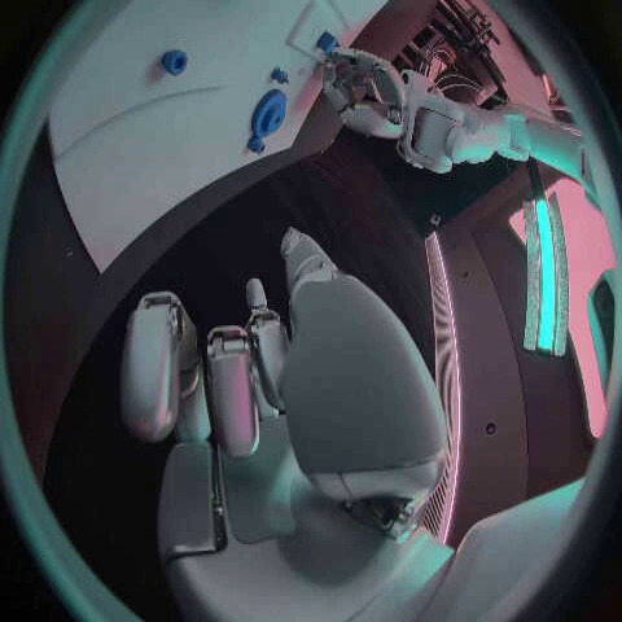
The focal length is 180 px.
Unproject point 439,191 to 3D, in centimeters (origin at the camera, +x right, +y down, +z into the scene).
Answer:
(184.2, -131.3, 175.8)

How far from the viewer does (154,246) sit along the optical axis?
17.2cm

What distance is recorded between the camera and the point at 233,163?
8.36 inches

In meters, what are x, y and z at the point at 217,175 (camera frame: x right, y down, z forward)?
(-0.124, -0.151, 0.197)

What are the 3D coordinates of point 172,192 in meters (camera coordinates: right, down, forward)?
(-0.148, -0.105, 0.143)

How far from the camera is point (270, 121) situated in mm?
176

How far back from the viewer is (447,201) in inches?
70.17

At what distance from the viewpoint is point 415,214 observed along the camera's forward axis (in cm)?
211.3

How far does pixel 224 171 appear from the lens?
0.676 feet

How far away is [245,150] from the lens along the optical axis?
0.695ft

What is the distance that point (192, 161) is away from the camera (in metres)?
0.14

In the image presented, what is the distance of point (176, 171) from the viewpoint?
129mm
